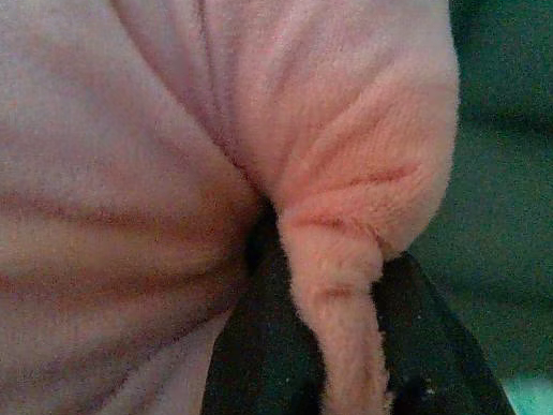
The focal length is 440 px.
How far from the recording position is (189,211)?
83mm

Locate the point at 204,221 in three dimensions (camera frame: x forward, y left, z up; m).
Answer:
(0.085, 0.014, -0.003)

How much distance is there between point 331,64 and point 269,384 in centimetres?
4.9

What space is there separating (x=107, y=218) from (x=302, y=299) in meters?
0.035

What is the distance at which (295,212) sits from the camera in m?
0.072

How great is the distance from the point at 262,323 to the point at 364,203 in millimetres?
23

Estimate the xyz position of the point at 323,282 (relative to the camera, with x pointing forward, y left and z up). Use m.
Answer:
(0.061, -0.007, -0.011)

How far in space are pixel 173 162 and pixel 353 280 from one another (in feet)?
0.131

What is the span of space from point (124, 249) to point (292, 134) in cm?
3.5

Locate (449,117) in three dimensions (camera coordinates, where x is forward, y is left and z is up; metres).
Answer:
(0.067, -0.028, 0.014)

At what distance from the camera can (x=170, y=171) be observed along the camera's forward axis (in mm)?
80

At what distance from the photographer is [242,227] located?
9.2 cm

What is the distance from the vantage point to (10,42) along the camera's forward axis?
2.57 inches

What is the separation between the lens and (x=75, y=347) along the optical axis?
0.239 ft

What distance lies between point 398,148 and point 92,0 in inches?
2.19

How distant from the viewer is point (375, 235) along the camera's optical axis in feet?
0.211

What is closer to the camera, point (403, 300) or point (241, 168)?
point (403, 300)

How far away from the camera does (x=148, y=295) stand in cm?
8.2

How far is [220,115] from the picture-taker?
8.1 cm

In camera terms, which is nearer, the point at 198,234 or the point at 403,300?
the point at 403,300
